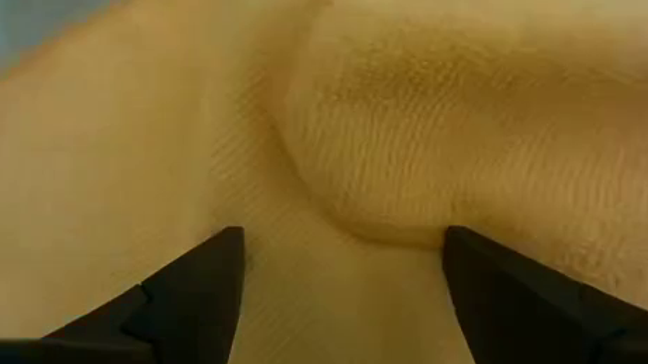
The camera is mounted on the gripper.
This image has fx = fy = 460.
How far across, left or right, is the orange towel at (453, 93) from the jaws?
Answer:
It comes to 2.2 cm right.
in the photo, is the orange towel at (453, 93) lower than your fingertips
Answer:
No.
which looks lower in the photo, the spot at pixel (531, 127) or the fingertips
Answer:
The fingertips are lower in the photo.
